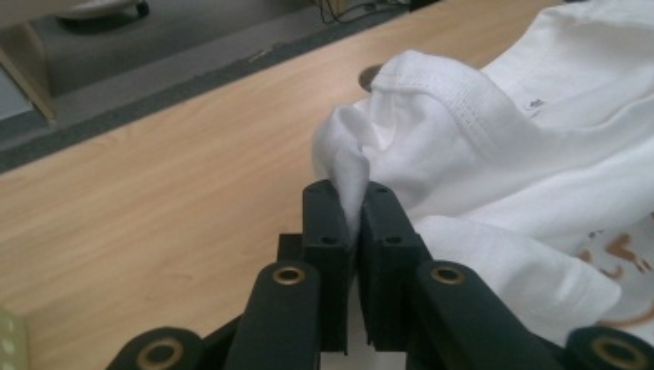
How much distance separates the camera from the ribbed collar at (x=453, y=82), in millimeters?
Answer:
133
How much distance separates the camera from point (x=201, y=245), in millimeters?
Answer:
276
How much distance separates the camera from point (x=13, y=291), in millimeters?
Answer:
259
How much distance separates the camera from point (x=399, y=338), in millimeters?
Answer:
78
